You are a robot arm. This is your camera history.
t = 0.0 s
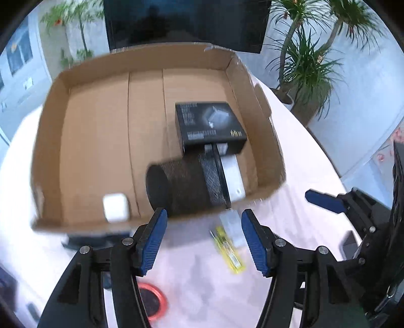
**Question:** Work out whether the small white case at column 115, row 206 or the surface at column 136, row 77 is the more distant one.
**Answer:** the surface at column 136, row 77

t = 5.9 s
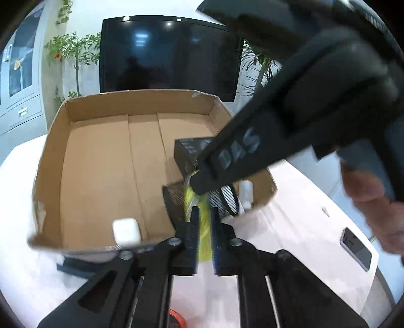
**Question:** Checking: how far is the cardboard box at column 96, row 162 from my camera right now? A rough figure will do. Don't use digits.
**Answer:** two hundred eighty millimetres

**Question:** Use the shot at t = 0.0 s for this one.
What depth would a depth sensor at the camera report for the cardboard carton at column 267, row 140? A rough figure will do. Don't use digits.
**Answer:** two hundred sixty-eight millimetres

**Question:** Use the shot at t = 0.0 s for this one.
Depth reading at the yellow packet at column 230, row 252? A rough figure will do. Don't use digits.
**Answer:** two hundred thirty-eight millimetres

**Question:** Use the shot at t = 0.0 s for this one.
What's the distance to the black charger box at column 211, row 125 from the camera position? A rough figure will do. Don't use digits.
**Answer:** two hundred twenty-five millimetres

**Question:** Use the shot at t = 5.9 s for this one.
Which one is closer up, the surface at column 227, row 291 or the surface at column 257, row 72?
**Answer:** the surface at column 227, row 291

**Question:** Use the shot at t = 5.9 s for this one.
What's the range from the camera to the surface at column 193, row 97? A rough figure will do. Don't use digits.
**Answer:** four hundred nineteen millimetres

